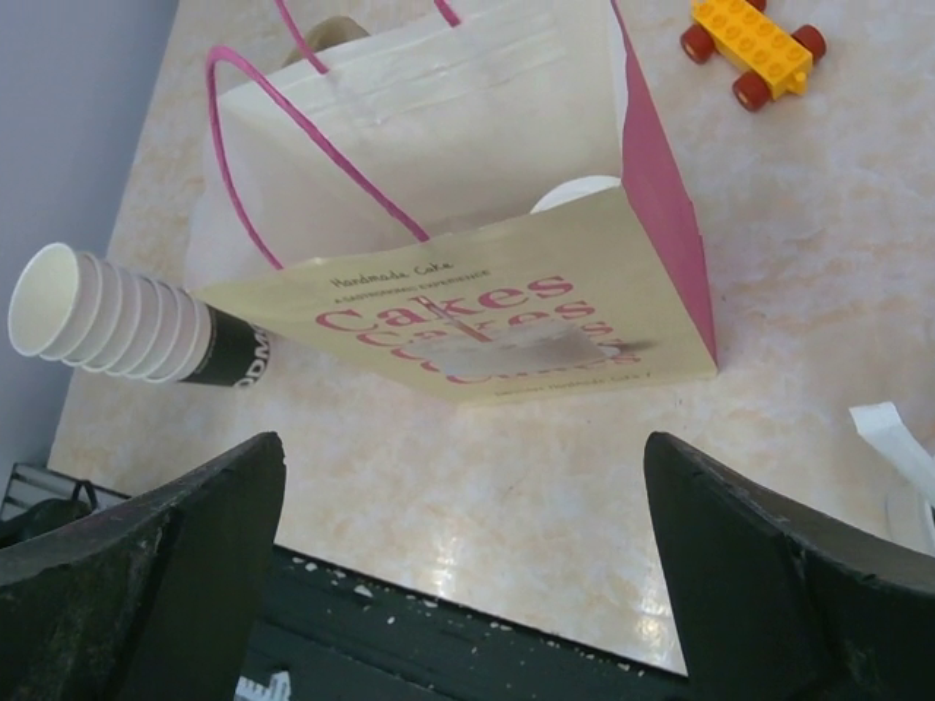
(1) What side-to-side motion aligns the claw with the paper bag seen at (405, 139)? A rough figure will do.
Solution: Close to 38 mm left.
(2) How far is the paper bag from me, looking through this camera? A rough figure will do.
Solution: Estimated at 357 mm.
